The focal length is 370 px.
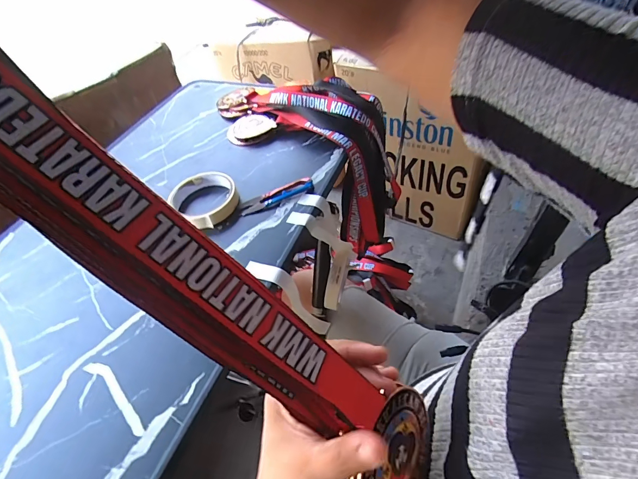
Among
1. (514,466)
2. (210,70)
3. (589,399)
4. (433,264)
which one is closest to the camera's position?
(589,399)

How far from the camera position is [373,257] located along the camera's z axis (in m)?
0.956

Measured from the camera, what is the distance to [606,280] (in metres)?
0.175

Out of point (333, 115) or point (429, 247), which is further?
point (429, 247)

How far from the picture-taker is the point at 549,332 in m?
0.188

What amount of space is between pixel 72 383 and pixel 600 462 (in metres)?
0.408

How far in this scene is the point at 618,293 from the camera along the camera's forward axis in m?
0.171

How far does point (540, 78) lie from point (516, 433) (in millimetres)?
181

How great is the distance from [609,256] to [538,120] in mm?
80

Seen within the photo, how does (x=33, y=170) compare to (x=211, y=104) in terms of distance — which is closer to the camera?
(x=33, y=170)

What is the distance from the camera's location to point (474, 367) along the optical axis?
0.218 metres

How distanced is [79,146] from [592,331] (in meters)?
0.238

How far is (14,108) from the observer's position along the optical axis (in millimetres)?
135

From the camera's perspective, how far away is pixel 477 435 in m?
0.202

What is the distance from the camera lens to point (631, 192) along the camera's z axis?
17.7cm

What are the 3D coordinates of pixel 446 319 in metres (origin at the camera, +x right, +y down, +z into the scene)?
(0.391, 0.245, 1.106)

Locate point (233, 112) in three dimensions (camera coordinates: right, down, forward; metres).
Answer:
(-0.150, -0.222, 0.646)

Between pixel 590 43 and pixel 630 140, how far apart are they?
0.170 ft

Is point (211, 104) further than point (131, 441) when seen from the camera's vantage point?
Yes

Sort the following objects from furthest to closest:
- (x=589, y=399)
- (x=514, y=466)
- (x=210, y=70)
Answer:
(x=210, y=70) > (x=514, y=466) > (x=589, y=399)

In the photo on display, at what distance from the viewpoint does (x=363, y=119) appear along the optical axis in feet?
1.834

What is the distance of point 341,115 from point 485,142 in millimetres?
361

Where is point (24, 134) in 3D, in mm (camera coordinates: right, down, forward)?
(-107, -38, 136)
